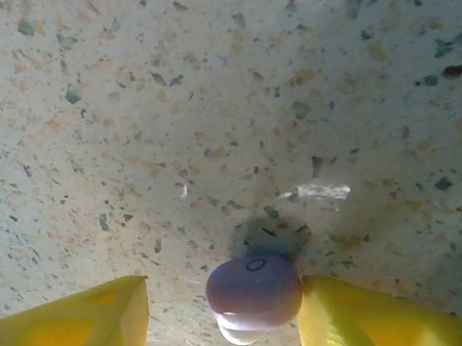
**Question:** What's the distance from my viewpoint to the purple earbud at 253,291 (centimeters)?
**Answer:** 8.3 centimeters

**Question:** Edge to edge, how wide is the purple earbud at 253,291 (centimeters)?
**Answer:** 2.0 centimeters

